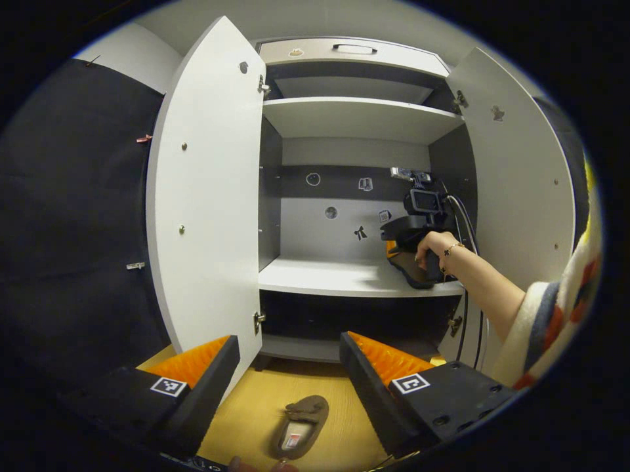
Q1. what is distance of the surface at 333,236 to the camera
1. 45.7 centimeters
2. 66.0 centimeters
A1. 2

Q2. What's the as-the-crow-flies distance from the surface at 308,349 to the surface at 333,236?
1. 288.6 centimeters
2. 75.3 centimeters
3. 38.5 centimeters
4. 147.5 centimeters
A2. 3

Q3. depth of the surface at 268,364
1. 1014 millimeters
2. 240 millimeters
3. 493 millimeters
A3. 3

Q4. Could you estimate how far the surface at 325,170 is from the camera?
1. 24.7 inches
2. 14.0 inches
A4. 1

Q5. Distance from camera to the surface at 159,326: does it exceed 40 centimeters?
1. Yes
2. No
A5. 1

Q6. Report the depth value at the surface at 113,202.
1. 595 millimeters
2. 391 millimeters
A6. 1

